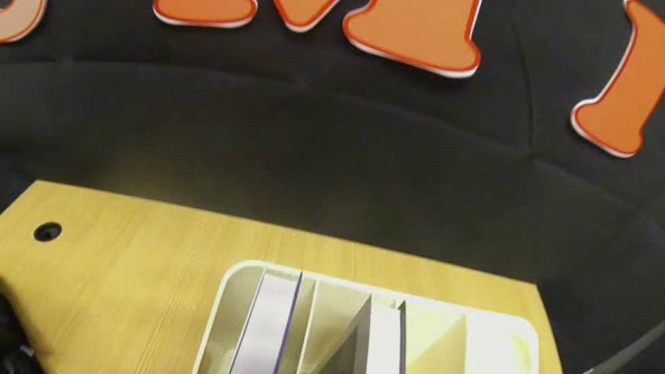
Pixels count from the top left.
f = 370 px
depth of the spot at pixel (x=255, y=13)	14 inches
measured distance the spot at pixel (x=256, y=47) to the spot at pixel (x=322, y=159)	8 inches
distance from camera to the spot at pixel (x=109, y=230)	21 inches
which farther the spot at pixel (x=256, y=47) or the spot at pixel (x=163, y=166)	the spot at pixel (x=163, y=166)
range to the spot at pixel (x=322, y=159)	20 inches
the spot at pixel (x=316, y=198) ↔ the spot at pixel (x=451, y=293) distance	12 inches
